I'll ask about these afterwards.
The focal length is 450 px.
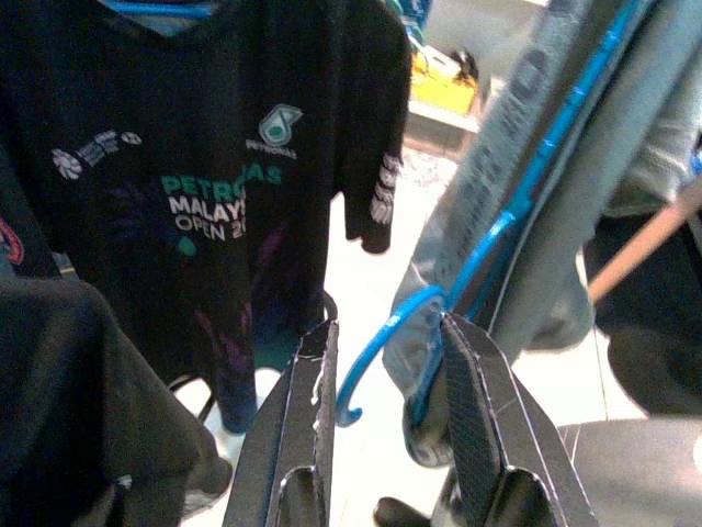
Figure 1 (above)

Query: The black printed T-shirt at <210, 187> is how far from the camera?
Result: 43.2 centimeters
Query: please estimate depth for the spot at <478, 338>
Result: 9.5 centimeters
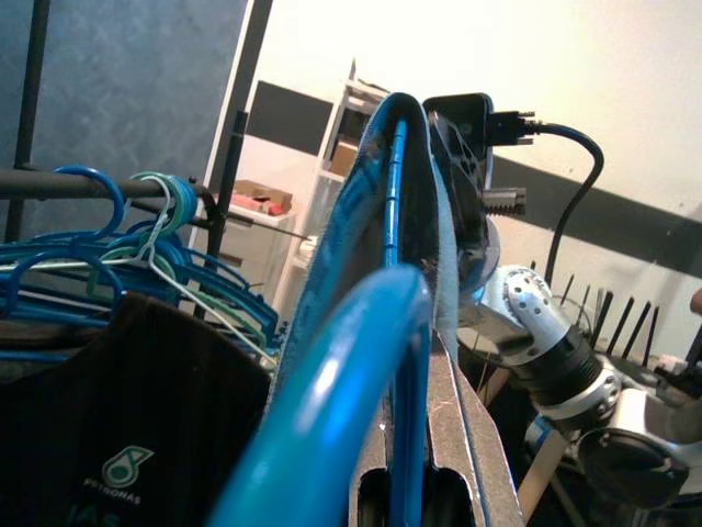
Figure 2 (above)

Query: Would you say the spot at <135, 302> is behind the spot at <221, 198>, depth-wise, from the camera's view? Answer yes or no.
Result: No
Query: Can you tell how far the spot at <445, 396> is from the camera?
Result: 7.6 centimeters
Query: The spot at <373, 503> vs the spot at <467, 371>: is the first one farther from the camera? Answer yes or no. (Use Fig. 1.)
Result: Yes
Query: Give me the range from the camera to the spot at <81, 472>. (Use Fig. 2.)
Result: 35.0 centimeters
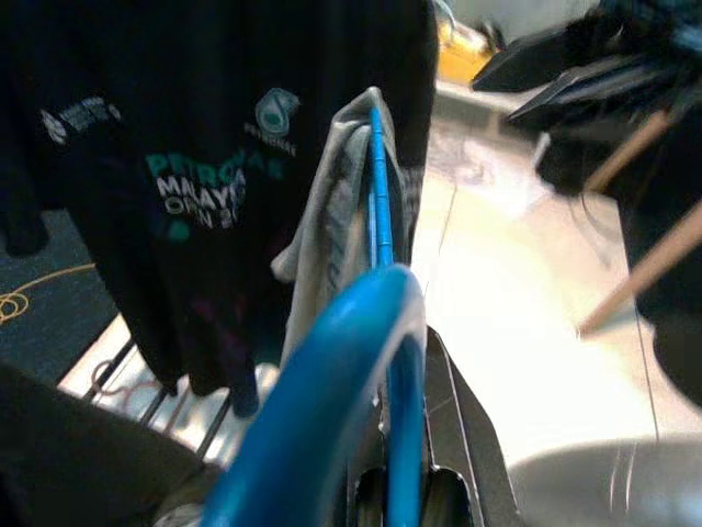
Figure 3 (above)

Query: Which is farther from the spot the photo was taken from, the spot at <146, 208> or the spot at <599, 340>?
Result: The spot at <599, 340>
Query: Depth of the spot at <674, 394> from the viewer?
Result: 99.2 centimeters
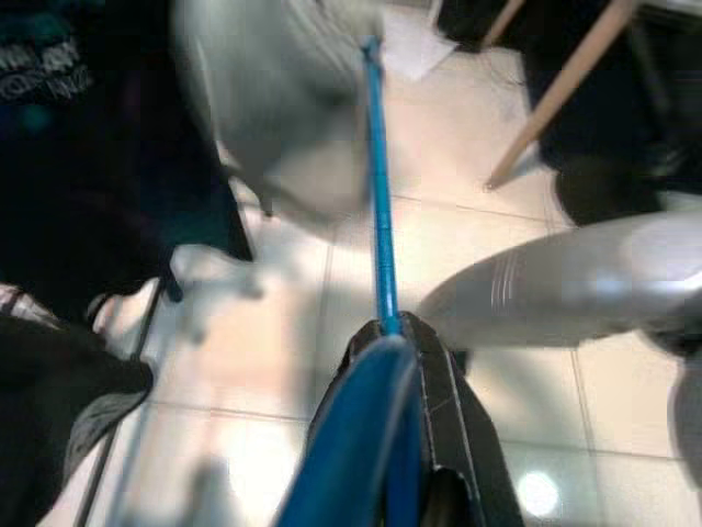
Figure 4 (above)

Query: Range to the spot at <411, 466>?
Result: 6.4 centimeters
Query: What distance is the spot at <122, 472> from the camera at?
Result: 67.5 centimeters
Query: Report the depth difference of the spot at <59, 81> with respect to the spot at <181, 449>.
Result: -34.8 centimeters
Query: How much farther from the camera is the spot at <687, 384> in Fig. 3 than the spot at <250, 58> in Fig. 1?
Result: 64.8 centimeters
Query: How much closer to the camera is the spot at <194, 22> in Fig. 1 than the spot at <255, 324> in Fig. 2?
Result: 12.2 centimeters
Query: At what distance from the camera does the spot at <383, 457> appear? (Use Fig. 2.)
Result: 6.6 centimeters
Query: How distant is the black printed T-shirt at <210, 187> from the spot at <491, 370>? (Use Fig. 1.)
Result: 39.8 centimeters
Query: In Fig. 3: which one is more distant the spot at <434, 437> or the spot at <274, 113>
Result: The spot at <274, 113>
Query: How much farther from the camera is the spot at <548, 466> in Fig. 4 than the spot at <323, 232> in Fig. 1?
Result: 26.1 centimeters
